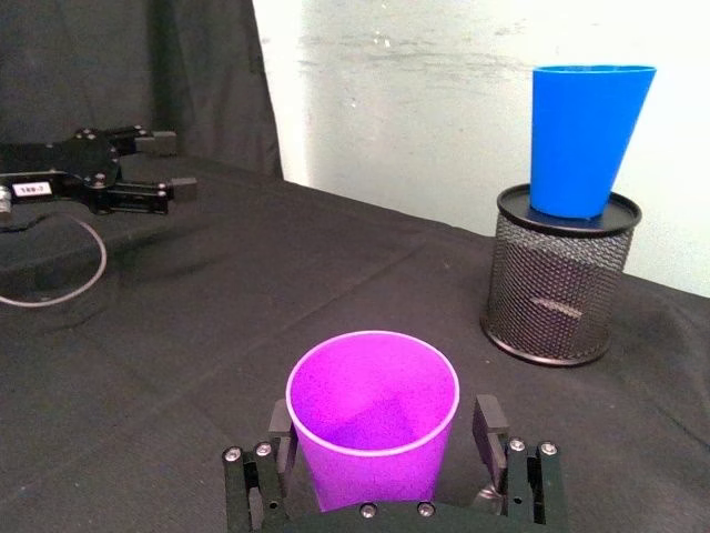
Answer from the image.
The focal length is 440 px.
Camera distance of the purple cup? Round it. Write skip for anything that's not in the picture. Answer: It's roughly 21 cm from the lens.
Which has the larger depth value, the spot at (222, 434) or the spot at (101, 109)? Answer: It's the spot at (101, 109).
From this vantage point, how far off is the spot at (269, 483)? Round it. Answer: Somewhere near 13 cm.
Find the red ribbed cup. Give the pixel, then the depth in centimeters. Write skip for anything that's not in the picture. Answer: skip
